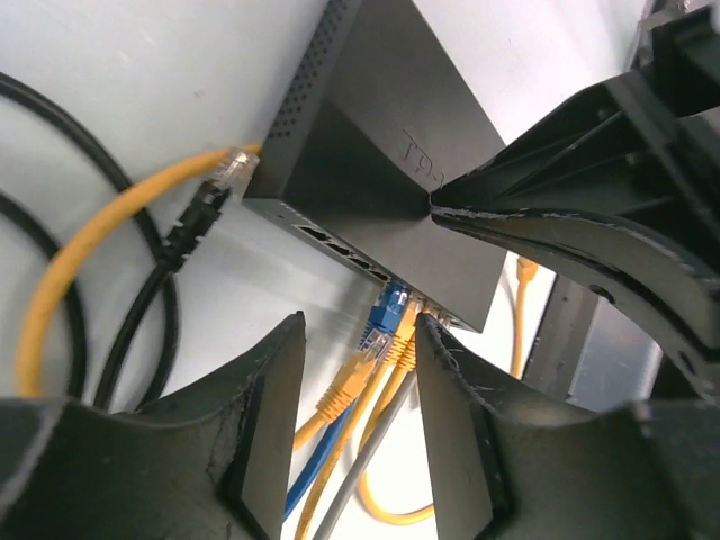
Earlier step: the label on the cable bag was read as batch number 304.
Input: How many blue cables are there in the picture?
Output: There is one blue cable.
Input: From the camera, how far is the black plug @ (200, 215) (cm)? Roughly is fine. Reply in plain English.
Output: 14 cm or so.
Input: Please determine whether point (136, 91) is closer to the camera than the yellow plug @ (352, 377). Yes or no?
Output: yes
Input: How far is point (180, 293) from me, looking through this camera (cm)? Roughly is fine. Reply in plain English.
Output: Point (180, 293) sits about 15 cm away.
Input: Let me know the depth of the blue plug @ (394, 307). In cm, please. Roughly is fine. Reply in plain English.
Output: The blue plug @ (394, 307) sits about 20 cm away.
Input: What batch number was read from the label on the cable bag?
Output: The batch number was 304.
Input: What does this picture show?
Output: A dark box-shaped network device on a white surface has blue, yellow and grey cables at its edge, with more cables lying nearby and black gripper fingers in front.
